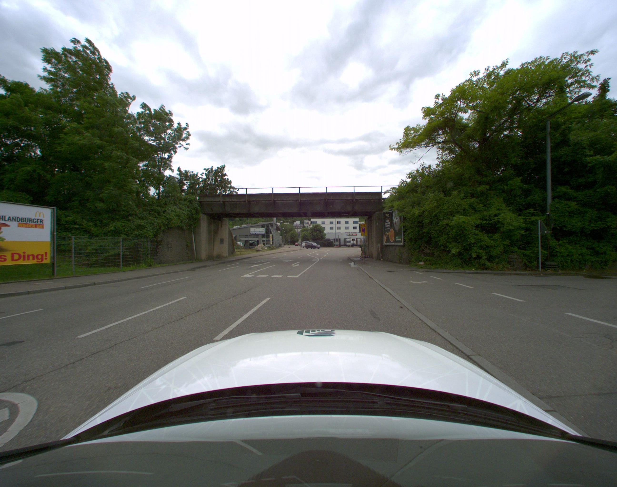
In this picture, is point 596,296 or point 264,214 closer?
point 596,296

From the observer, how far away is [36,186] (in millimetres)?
16138

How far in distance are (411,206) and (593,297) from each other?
1018 cm

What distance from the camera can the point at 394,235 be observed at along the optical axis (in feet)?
56.3

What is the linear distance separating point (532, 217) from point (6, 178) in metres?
35.1

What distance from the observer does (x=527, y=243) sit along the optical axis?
41.9 feet

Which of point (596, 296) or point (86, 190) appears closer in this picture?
point (596, 296)

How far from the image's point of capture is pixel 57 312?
5.53m

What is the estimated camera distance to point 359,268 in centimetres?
1512

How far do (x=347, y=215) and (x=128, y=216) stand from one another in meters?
18.8

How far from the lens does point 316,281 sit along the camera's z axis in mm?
9578

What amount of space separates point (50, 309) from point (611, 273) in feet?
71.1

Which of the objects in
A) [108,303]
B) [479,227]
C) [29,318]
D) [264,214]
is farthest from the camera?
[264,214]

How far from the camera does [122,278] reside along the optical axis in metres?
11.5

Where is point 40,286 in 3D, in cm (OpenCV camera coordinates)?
(-1090, 174, 923)

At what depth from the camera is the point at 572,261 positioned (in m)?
11.7

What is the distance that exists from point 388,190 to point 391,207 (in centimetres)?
240

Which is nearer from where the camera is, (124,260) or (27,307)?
(27,307)

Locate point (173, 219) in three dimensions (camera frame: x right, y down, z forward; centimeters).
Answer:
(-1093, -174, 1810)

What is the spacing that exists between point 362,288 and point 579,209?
13290 millimetres

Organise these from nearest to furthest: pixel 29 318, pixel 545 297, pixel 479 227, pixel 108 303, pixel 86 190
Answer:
pixel 29 318 < pixel 545 297 < pixel 108 303 < pixel 479 227 < pixel 86 190

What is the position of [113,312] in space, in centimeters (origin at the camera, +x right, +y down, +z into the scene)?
(-474, 165, 549)

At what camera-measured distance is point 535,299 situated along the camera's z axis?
5.72 m
